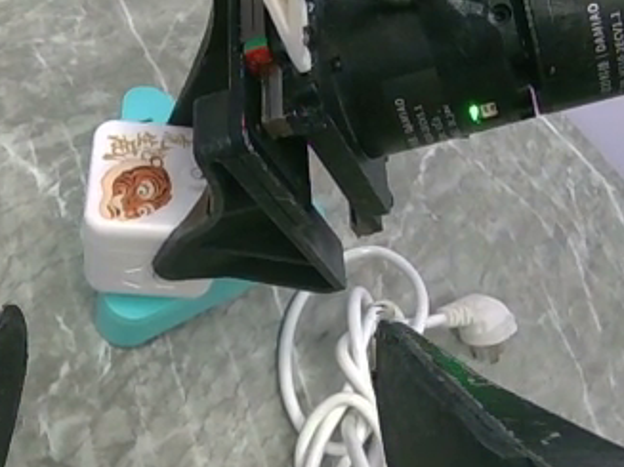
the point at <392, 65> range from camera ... 225 millimeters.
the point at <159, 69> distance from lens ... 482 millimeters.
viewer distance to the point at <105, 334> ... 356 millimeters.
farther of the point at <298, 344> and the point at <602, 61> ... The point at <298, 344>.
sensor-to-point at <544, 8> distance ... 213 millimeters.
